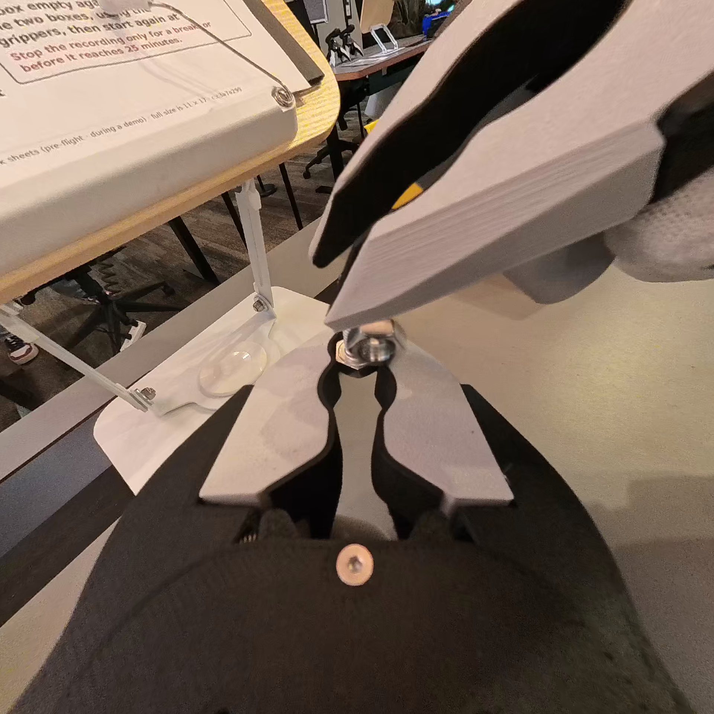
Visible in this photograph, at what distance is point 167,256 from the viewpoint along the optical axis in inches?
87.13

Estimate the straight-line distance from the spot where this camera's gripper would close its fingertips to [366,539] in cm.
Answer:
12.3

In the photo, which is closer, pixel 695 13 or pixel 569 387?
pixel 695 13

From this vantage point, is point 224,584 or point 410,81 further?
point 410,81

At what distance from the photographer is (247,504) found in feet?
0.204

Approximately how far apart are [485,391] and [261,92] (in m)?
0.233

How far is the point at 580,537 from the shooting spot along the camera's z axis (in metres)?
0.056

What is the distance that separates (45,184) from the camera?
11.0cm

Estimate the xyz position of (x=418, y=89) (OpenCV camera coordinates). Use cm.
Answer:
(1.5, -6.6, 7.4)

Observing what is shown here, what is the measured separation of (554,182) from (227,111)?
0.553 feet

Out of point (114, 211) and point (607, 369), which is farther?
point (607, 369)

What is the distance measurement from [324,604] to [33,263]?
16.7 centimetres

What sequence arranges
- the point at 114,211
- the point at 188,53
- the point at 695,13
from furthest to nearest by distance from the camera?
the point at 188,53 → the point at 114,211 → the point at 695,13

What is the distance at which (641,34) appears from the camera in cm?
4.3

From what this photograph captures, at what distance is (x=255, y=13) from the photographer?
0.620ft

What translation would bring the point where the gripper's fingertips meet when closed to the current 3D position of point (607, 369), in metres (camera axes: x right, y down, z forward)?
(0.185, 0.020, 0.079)

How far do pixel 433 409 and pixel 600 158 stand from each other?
61mm

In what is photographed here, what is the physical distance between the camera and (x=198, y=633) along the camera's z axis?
0.137 feet

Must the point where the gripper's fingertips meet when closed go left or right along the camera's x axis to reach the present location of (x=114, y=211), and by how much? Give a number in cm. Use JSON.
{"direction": "left", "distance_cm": 10.7}

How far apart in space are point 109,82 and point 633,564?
0.348 metres

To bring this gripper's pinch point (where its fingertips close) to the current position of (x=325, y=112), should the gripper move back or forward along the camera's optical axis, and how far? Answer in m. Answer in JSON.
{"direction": "forward", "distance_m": 0.060}

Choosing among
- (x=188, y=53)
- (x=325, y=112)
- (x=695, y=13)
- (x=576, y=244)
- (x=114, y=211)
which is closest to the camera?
(x=695, y=13)

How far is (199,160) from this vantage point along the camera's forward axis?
0.480 feet

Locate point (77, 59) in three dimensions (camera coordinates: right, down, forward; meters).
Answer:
(-0.130, -0.138, 0.139)

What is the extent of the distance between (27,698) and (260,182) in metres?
3.285

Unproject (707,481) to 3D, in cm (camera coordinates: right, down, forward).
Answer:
(19.5, 6.9, 16.7)

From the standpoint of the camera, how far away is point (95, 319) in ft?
4.789
